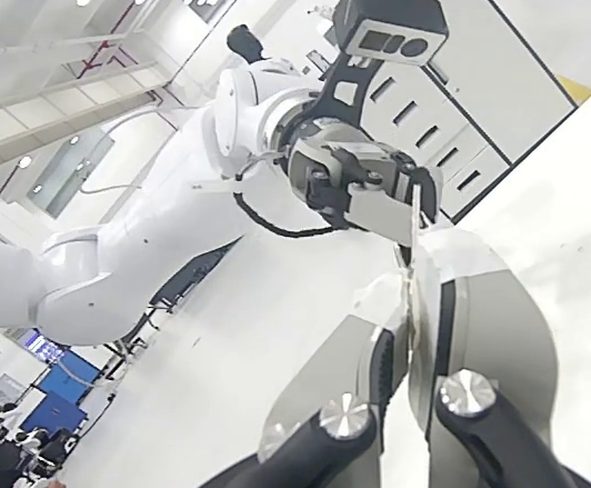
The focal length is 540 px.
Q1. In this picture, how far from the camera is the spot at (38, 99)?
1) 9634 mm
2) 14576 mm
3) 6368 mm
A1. 3) 6368 mm

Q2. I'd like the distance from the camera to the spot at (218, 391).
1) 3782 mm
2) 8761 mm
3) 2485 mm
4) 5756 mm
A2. 1) 3782 mm

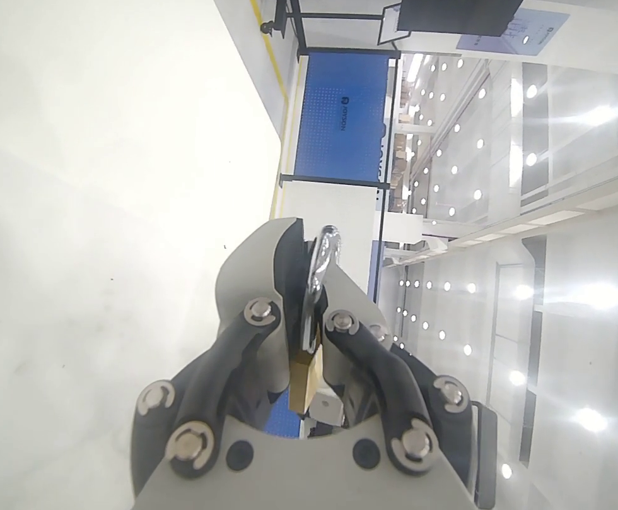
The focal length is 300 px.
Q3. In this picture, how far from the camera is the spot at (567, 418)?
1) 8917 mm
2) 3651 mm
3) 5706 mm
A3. 2) 3651 mm

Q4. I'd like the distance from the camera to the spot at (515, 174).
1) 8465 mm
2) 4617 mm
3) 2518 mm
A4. 2) 4617 mm

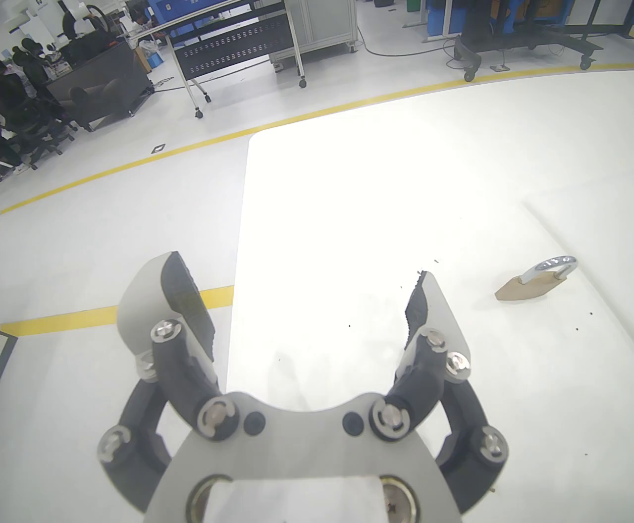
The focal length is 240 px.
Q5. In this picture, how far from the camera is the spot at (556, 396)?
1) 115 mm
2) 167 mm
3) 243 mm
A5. 2) 167 mm

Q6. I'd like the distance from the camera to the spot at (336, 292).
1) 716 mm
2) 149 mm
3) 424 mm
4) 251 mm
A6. 4) 251 mm

